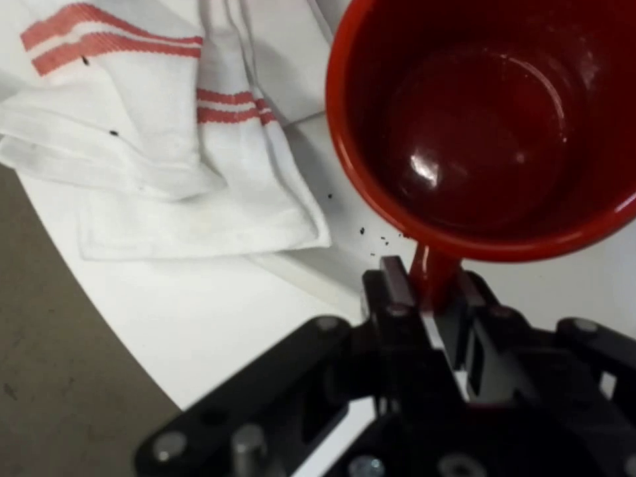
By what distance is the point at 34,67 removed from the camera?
0.28m

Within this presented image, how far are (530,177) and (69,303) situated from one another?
132.7 centimetres

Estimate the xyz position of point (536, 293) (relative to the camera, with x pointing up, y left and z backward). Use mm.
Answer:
(-28, -113, -247)

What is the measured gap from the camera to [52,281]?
126.1 cm

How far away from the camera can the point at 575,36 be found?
0.14 m

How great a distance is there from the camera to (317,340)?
4.48 inches

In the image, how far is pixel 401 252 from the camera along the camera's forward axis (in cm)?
25.8

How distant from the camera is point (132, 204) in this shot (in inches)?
9.96

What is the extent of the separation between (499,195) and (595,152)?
0.102 feet

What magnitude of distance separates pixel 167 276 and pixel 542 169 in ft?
0.73

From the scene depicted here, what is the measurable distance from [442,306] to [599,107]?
75mm

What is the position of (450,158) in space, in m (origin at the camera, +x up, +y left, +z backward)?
(0.028, -0.045, -0.165)

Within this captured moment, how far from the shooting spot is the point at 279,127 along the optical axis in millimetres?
216

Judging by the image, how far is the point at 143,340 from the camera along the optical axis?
314 millimetres

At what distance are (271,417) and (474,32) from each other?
5.11 inches

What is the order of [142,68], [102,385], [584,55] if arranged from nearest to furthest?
1. [584,55]
2. [142,68]
3. [102,385]

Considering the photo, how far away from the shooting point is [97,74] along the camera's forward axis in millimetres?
257

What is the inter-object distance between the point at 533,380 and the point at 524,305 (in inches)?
6.61

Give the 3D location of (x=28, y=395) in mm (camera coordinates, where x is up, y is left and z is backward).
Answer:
(-440, 806, -1374)

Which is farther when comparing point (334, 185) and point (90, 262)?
point (90, 262)

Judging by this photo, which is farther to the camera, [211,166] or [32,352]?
[32,352]

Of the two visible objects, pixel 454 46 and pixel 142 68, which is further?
pixel 142 68

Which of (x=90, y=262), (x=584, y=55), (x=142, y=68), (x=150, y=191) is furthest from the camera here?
(x=90, y=262)
